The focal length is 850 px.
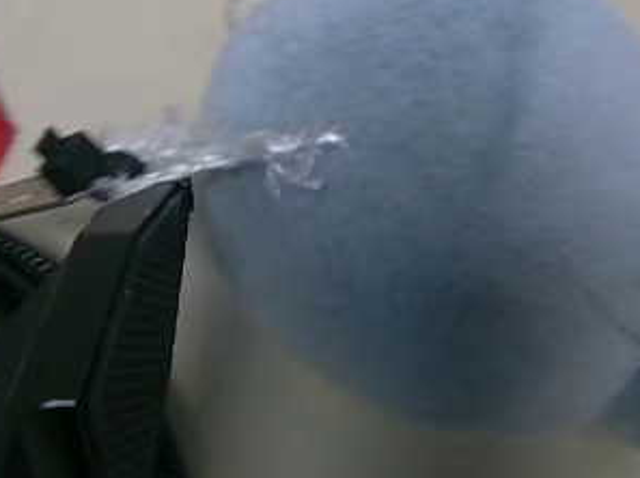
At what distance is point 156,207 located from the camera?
4.55 inches

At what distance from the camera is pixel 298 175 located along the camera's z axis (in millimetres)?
153

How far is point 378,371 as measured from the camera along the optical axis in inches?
6.29

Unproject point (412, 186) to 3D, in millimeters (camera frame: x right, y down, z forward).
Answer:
(16, -9, 149)

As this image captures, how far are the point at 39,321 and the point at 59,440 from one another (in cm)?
1.4

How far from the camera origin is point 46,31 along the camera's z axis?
17.5 centimetres

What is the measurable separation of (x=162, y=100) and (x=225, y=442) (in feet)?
0.226

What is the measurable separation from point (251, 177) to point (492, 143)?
4.3 centimetres

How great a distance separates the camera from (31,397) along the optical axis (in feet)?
0.274

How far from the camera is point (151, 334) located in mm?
108

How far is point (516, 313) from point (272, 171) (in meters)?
0.050

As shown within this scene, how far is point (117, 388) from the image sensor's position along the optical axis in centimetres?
9.2

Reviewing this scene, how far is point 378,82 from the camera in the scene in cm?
15.5

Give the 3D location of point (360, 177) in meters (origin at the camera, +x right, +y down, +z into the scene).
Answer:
(0.008, -0.011, 0.151)

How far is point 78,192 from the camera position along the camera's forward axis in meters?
0.156

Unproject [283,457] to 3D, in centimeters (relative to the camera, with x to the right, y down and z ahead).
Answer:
(-0.7, 4.2, 17.3)

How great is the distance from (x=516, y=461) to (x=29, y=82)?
0.124m
